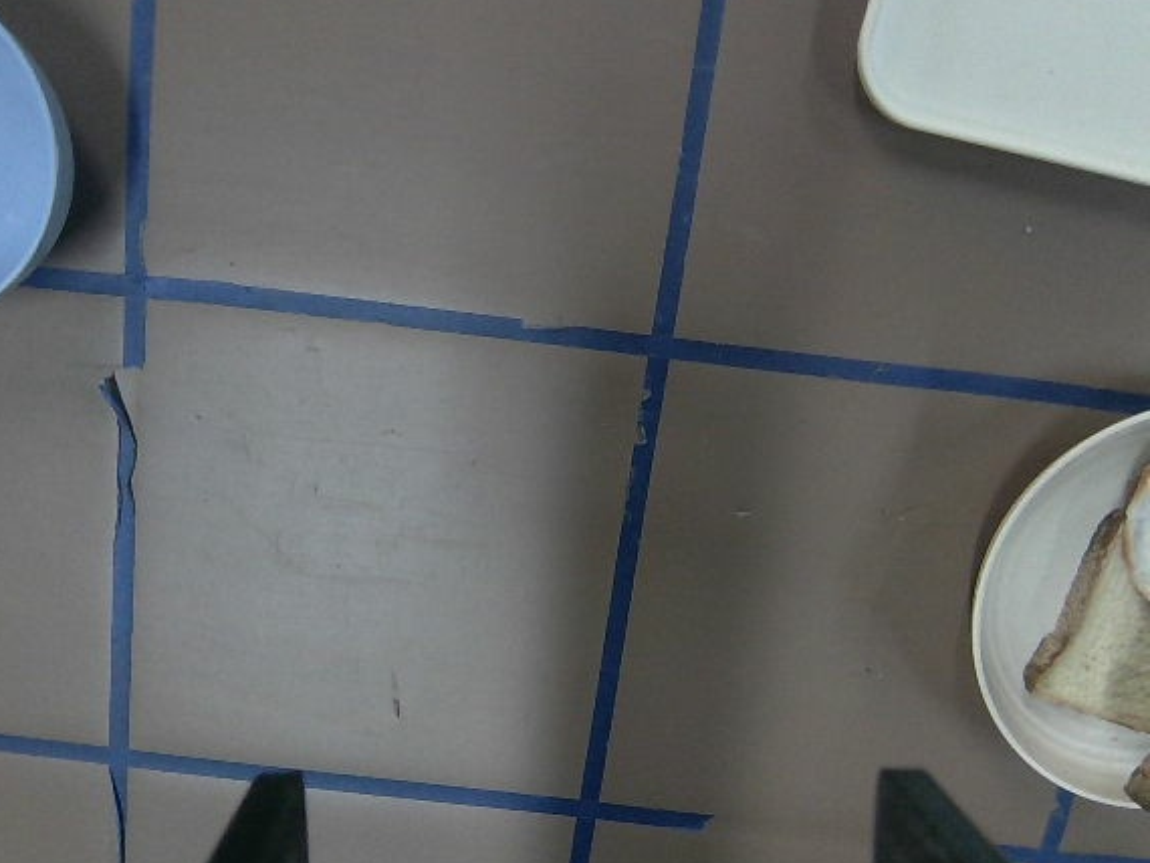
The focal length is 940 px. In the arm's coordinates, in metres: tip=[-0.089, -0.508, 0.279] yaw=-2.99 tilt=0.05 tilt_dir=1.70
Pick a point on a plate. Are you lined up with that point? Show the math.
Plate: at (1084, 753)
Going straight down, the gripper lands at: (540, 479)
Offset right in the picture ≈ 0.265 m
Offset up in the picture ≈ -0.143 m
Picture right, in the arm's axes = (cos(yaw), sin(yaw)) = (cos(-2.99), sin(-2.99)) = (-0.989, -0.151)
Picture up, in the arm's axes = (-sin(yaw), cos(yaw)) = (0.151, -0.989)
Move = offset right * picture right + offset up * picture up = 0.265 * (-0.989, -0.151) + (-0.143) * (0.151, -0.989) = (-0.284, 0.101) m
Target = tip + move = (-0.089, -0.508) + (-0.284, 0.101) = (-0.373, -0.407) m
Length of the move = sqrt((-0.284)^2 + 0.101^2) = 0.301 m
Lined up (within 0.02 m)? 0.301 >= 0.02, so no
